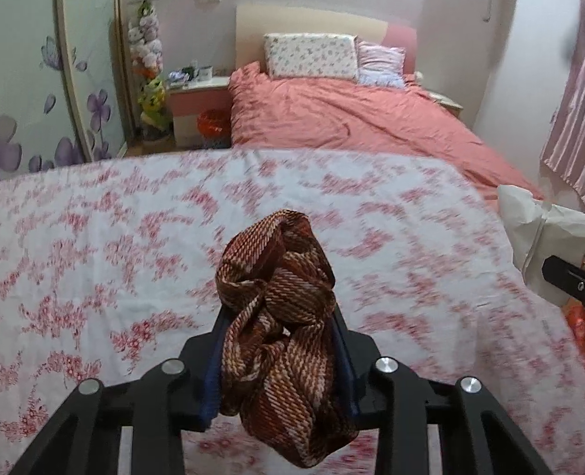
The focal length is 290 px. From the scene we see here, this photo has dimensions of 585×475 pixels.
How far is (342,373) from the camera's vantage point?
8.3 cm

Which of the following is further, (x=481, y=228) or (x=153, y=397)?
(x=481, y=228)

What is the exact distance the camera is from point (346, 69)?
1793 millimetres

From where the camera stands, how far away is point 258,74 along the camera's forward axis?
1.647 metres

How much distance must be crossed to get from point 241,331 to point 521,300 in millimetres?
307

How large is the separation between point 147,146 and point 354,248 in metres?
2.146

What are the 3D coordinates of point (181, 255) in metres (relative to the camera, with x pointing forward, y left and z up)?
(0.246, 0.100, -0.016)

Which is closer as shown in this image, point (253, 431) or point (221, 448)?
point (253, 431)

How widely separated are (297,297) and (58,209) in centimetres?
35.2

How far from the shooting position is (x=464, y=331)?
0.689 ft

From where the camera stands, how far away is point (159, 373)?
68 millimetres

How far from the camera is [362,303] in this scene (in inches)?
8.90

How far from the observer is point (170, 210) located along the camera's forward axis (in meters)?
0.290

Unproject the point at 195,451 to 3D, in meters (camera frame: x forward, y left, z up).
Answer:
(0.131, 0.057, -0.130)

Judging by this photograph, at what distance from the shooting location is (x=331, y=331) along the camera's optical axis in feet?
0.335

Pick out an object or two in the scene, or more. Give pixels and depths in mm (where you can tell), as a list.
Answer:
- floral tablecloth (71, 242): 241 mm
- tissue (536, 218)
- crumpled brown patterned cloth (282, 326): 101 mm

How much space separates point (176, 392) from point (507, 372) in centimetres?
25.9

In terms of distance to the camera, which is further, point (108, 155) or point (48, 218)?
point (108, 155)
